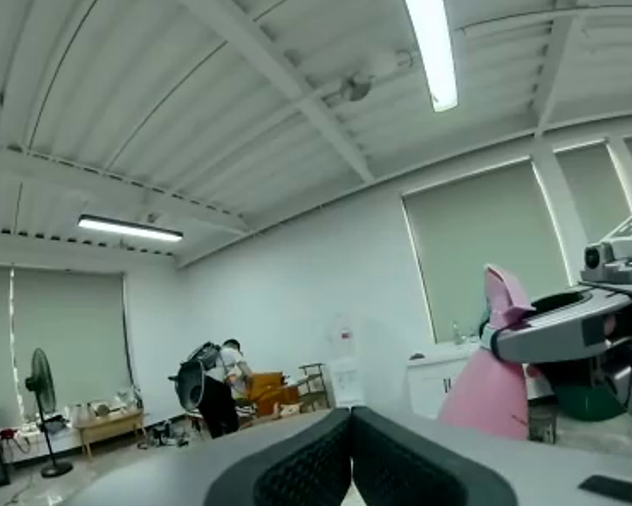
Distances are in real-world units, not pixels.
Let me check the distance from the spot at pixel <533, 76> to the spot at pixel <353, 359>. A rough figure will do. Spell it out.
Three hundred fourteen centimetres
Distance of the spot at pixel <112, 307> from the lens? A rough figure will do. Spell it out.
Three hundred forty-five centimetres
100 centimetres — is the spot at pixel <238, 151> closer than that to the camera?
No
